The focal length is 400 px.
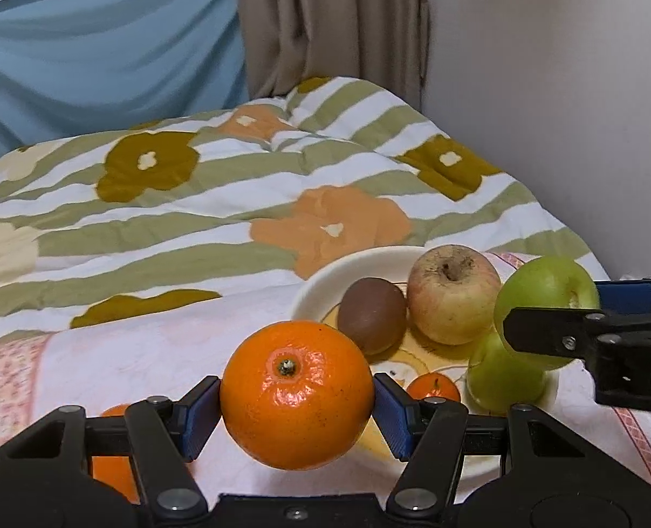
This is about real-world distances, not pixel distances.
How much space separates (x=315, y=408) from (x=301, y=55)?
1185 millimetres

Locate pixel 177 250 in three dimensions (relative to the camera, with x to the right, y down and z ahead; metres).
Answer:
(-0.254, -0.026, 0.659)

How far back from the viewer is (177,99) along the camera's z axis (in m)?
1.306

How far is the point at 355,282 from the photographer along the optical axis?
0.330 meters

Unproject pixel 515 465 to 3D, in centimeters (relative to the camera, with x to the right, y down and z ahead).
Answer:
(3.9, 4.0, 6.7)

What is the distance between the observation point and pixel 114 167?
0.848m

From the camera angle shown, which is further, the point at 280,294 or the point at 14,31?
the point at 14,31

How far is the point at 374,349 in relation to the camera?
27.9cm

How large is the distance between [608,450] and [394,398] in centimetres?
24.3

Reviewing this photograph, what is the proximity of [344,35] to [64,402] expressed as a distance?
123.9 cm

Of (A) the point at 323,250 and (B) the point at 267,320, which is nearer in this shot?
(B) the point at 267,320

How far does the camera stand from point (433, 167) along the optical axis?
0.902m

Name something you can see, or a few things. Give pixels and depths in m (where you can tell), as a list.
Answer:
- small mandarin (434, 387)
- white plate (320, 279): 0.313 m
- striped floral quilt (196, 209): 0.755 m
- kiwi (371, 314): 0.280 m
- yellow-red apple (453, 294): 0.263 m
- pink patterned cloth (115, 360): 0.286 m

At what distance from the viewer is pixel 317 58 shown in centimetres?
111.2

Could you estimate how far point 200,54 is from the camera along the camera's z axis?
1246 mm

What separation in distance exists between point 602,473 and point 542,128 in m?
1.095

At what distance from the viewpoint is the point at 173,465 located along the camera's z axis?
0.069 meters

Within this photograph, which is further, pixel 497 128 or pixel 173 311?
pixel 497 128
